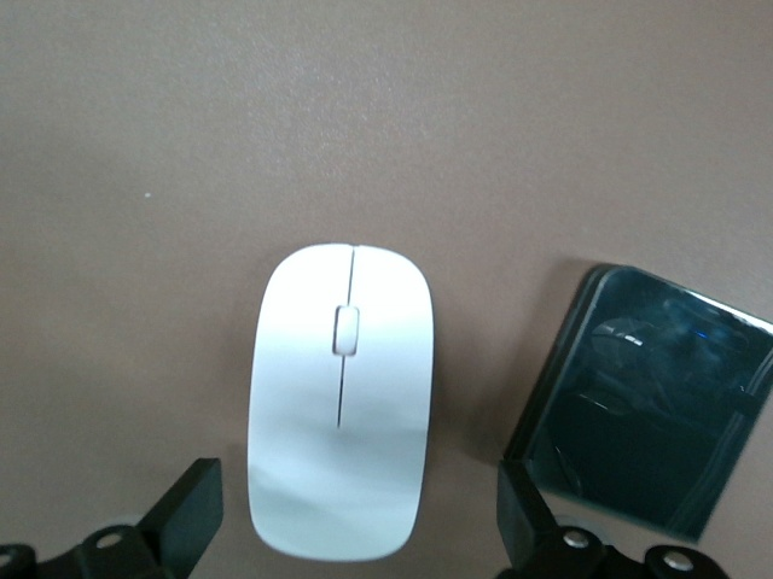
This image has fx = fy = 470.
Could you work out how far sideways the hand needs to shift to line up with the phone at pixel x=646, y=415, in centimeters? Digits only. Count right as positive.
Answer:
10.1
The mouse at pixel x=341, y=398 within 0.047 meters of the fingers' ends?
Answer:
yes
